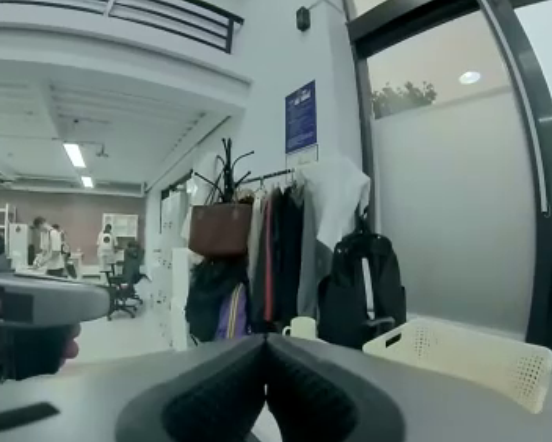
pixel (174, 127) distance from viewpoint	2990 millimetres
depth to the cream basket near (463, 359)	449 millimetres
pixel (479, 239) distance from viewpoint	975 millimetres
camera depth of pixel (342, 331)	810 millimetres
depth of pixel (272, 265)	1132 millimetres
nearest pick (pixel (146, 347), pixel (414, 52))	pixel (414, 52)
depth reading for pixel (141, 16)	1627 millimetres
